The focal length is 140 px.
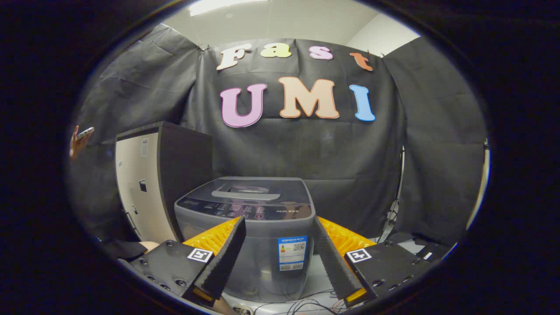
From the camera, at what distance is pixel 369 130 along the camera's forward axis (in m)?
0.742

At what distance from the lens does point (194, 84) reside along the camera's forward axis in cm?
73.7

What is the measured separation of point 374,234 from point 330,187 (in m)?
0.660

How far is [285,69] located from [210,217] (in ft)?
3.092

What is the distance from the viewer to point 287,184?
20.04 inches

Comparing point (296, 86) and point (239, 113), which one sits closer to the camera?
point (296, 86)

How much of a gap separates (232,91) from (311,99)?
19.00 inches

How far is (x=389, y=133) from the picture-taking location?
73.7 centimetres

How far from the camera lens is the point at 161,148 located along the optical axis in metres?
0.260

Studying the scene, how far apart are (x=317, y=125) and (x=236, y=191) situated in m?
0.565

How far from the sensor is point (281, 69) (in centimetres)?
71.3

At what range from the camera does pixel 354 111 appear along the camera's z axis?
0.733 m

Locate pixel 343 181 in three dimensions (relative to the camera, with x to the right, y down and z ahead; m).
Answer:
(0.342, 0.118, 0.764)

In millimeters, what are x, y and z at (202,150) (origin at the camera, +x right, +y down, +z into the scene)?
(-310, -56, 491)

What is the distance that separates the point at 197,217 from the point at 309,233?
0.264m

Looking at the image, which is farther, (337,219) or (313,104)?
(337,219)

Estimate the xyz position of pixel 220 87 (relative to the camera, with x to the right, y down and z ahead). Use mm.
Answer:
(-414, -571, 754)

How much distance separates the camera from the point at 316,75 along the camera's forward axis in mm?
715

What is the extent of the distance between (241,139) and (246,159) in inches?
5.27

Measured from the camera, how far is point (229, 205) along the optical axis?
330mm
